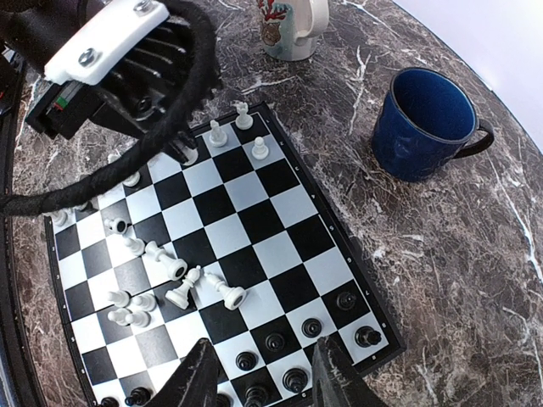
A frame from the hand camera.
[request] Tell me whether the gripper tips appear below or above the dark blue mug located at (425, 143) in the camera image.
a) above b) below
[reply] b) below
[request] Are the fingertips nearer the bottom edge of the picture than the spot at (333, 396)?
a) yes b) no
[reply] b) no
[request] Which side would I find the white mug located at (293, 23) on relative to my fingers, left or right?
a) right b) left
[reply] a) right
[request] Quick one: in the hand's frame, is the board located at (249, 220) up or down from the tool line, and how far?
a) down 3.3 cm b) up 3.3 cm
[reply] a) down 3.3 cm
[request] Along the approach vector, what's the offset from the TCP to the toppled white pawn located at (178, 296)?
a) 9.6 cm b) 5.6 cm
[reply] a) 9.6 cm
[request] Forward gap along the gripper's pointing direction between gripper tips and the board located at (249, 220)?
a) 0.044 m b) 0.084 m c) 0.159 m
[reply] c) 0.159 m
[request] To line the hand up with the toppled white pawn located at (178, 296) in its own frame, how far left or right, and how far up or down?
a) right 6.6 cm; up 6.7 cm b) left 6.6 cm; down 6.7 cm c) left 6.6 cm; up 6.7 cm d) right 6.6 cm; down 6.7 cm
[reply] b) left 6.6 cm; down 6.7 cm
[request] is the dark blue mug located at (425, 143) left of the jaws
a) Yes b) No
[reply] b) No
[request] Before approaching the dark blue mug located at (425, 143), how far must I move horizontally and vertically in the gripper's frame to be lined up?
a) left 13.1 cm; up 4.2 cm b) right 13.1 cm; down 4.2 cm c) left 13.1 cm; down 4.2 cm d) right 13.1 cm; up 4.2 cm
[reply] d) right 13.1 cm; up 4.2 cm
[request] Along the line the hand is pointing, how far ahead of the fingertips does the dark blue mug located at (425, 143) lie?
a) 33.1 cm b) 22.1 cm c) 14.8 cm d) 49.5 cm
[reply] c) 14.8 cm
